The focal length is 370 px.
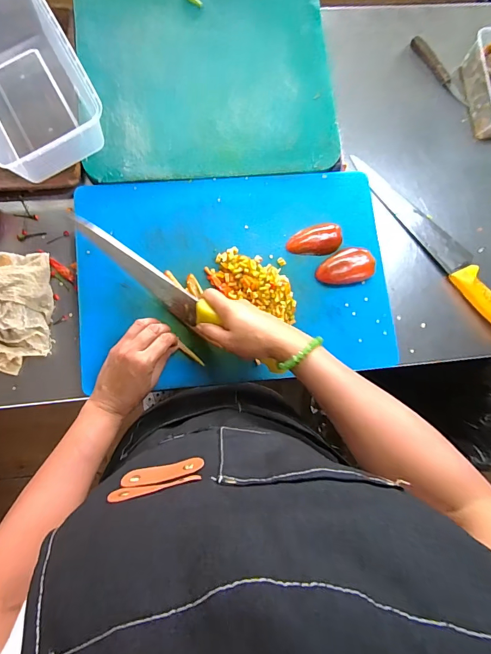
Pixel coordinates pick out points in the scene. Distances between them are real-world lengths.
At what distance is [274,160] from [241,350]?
30.2 cm

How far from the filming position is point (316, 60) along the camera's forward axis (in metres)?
0.562

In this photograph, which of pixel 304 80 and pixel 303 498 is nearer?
pixel 303 498

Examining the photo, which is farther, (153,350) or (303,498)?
(153,350)

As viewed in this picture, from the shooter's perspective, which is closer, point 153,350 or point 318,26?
point 153,350

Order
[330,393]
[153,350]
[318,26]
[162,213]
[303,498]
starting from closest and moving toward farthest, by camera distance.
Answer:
[303,498] < [330,393] < [153,350] < [162,213] < [318,26]

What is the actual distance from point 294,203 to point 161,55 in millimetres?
312

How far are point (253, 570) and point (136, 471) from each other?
0.510 ft

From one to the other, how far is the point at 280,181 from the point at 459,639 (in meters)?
0.512

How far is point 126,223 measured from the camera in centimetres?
49.7

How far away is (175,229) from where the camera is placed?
514 mm

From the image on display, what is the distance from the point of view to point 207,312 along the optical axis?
46.0 cm

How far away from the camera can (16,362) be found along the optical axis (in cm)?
46.9

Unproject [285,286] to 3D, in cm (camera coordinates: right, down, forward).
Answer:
(5.3, -6.0, 52.9)

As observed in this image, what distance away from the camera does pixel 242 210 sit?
539 mm

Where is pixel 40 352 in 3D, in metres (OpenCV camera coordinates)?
(-0.282, 0.034, 0.469)

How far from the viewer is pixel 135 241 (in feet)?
1.620

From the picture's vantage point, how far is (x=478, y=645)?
0.168 m

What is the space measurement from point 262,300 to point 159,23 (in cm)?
46.8

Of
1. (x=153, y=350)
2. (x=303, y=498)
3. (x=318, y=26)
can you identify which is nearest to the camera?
(x=303, y=498)

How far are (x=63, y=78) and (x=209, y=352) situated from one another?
46.6 cm

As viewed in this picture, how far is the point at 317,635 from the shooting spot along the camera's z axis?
0.138 metres

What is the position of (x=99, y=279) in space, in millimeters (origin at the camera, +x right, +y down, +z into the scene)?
(-209, -68, 490)
